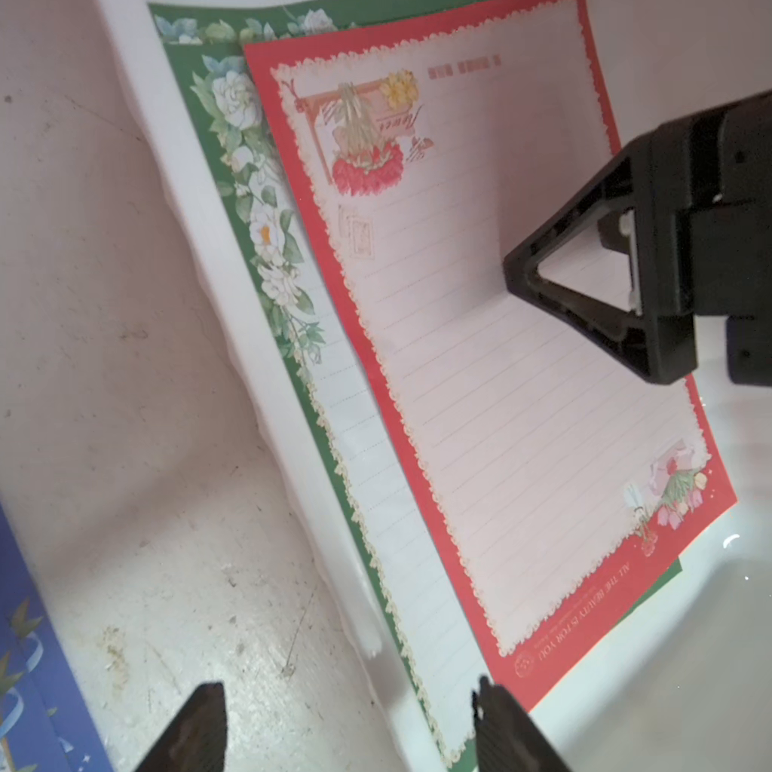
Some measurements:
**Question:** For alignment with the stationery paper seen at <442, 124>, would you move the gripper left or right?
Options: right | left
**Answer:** right

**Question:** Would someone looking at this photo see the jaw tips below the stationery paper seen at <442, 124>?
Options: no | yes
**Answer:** yes

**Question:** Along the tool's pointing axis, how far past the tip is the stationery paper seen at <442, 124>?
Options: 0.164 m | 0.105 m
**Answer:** 0.164 m

